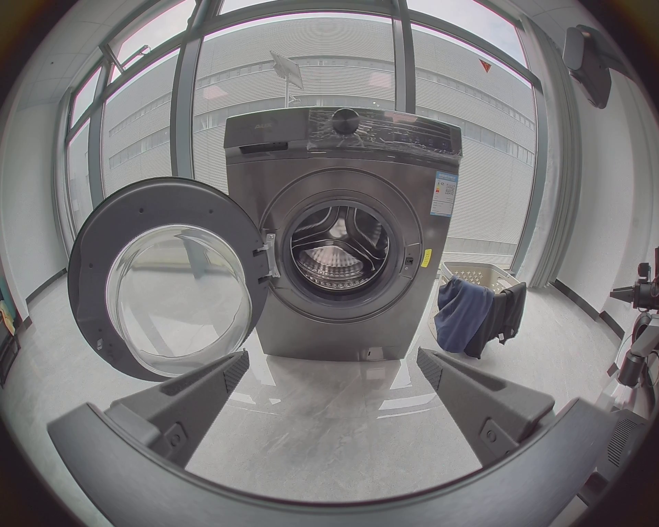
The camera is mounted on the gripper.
Operator: Find a beige laundry basket and give the pixel.
Robot: (481, 274)
Operator: Point to the grey front-loading washing machine.
Robot: (344, 239)
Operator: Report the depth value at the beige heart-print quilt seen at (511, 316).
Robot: I don't see the beige heart-print quilt anywhere in the frame.
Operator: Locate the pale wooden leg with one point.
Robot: I can't spot any pale wooden leg.
Operator: How far from the camera would you say the spot at (277, 316) is?
Robot: The spot at (277, 316) sits about 57.2 cm away.
Operator: At what distance from the camera does the spot at (403, 343) appear?
Robot: The spot at (403, 343) sits about 61.6 cm away.
